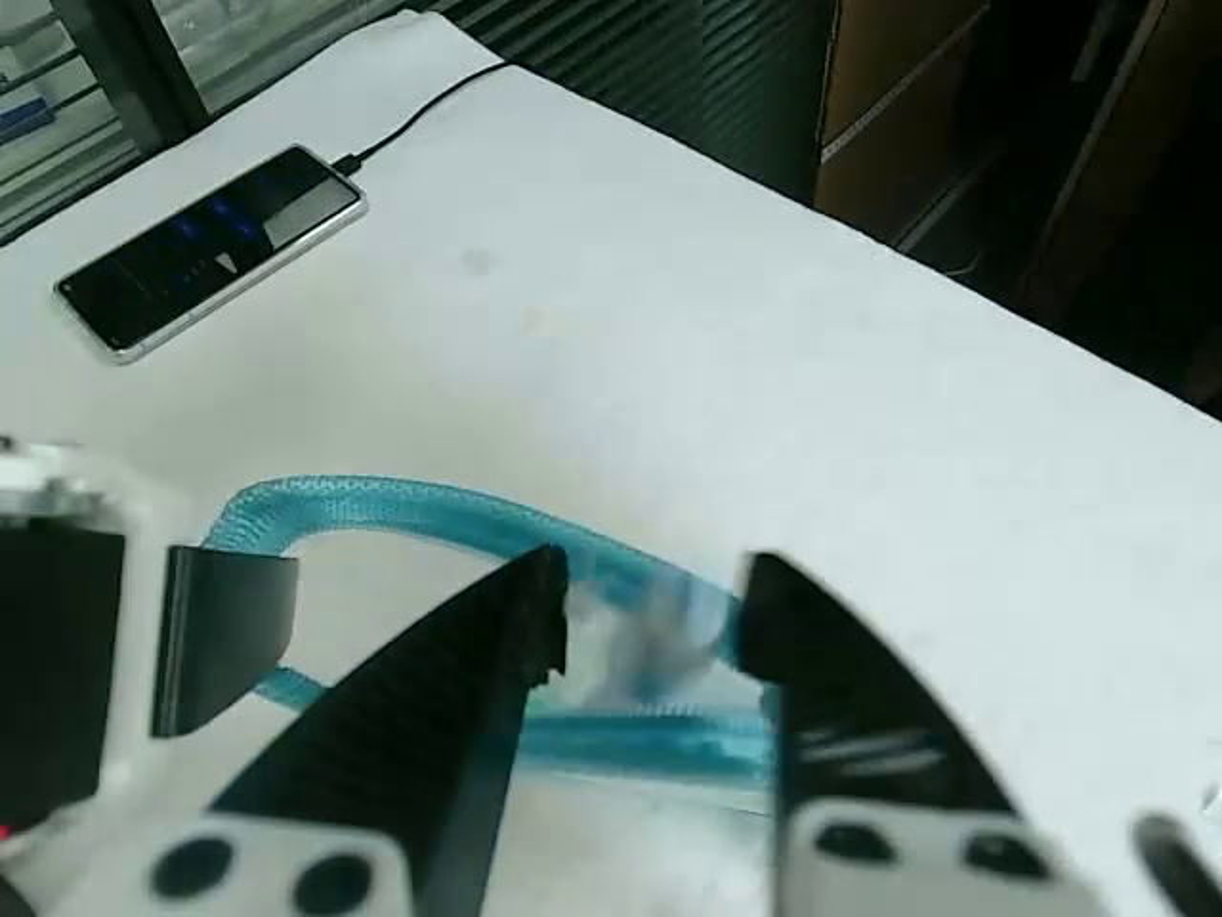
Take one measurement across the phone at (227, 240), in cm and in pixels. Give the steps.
Physical size ≈ 15.8 cm
Edges: (85, 322), (340, 176)
Apparent size = √((340 - 85)² + (322 - 176)²) = 294 px
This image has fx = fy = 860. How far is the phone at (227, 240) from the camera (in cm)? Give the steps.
Depth = focal length × physical size / apparent size = 860 × 15.8 / 294 = 46.2 cm
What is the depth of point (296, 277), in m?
0.470
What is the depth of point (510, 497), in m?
0.387
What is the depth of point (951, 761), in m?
0.091
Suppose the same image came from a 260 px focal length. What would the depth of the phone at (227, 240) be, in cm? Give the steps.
Depth = focal length × physical size / apparent size = 260 × 15.8 / 294 = 14.0 cm
